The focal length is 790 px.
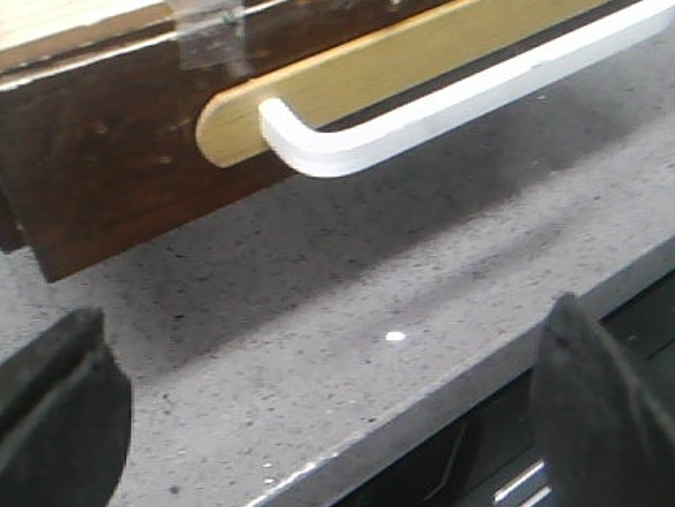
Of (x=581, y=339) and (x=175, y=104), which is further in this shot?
(x=175, y=104)

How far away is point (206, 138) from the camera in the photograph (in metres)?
0.239

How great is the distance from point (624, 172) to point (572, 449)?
35.5 centimetres

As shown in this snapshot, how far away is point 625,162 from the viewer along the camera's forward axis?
0.434 m

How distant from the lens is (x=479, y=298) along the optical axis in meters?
0.379

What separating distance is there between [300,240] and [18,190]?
0.199 m

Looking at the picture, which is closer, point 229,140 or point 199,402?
point 229,140

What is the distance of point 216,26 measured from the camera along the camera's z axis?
8.50 inches

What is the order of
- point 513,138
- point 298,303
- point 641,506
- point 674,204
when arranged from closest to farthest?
point 641,506
point 298,303
point 674,204
point 513,138

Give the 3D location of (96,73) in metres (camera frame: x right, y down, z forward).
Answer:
(-0.064, -0.047, 0.207)

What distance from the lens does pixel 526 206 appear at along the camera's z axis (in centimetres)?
41.6

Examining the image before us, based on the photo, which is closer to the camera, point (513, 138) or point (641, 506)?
point (641, 506)

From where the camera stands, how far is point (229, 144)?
0.803ft

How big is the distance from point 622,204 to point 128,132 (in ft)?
0.922

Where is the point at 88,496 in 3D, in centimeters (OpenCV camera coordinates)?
(-3.1, 3.0, 10.1)

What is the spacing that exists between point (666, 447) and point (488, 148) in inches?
14.75

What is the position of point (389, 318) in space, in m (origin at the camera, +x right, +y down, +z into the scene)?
(0.024, 0.030, 0.373)

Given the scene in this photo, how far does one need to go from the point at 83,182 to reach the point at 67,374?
14.5 centimetres

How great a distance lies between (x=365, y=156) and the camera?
230 millimetres

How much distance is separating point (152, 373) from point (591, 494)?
0.284m

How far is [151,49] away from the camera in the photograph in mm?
210

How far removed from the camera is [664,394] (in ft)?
0.289

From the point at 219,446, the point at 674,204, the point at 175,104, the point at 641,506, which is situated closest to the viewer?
the point at 641,506
